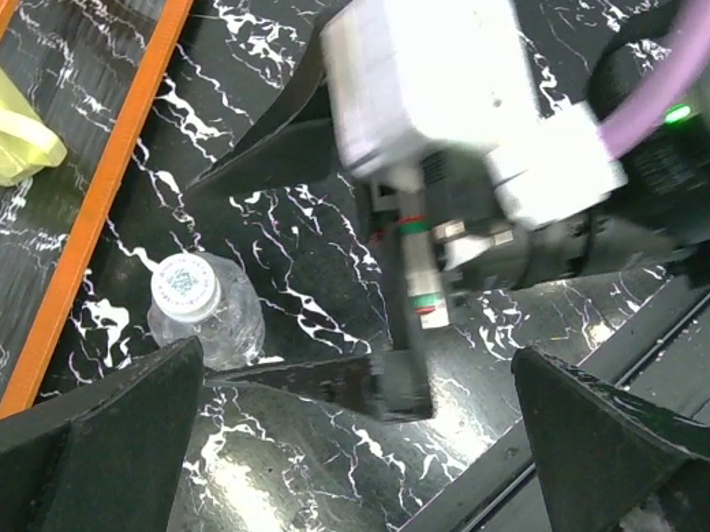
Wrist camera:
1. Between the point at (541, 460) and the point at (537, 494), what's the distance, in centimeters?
37.4 centimeters
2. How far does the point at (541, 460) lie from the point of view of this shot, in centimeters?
12.7 centimeters
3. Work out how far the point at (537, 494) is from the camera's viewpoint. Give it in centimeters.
45.0 centimeters
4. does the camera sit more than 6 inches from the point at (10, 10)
yes
